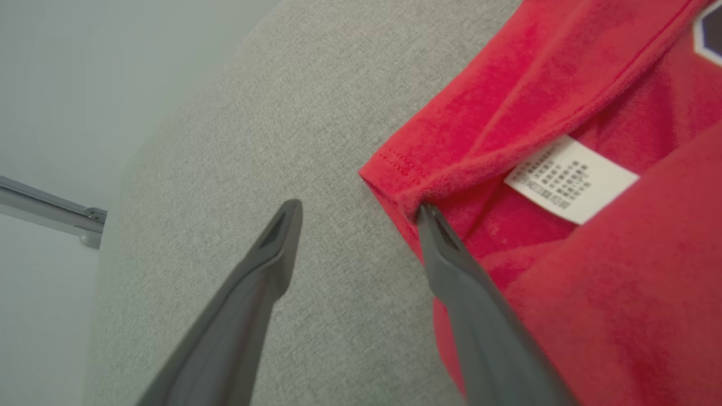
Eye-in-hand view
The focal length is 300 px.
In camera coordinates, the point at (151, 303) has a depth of 206 mm.
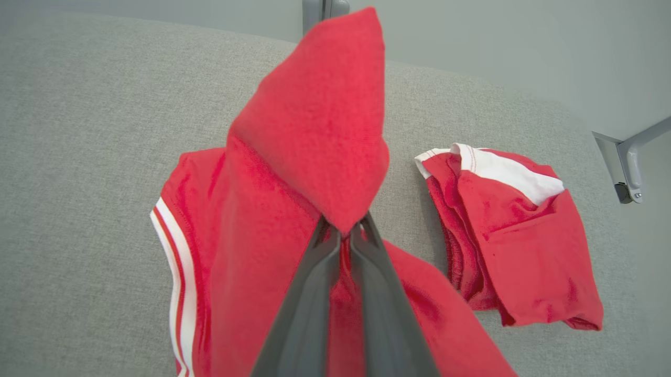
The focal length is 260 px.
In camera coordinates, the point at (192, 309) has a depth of 175 mm.
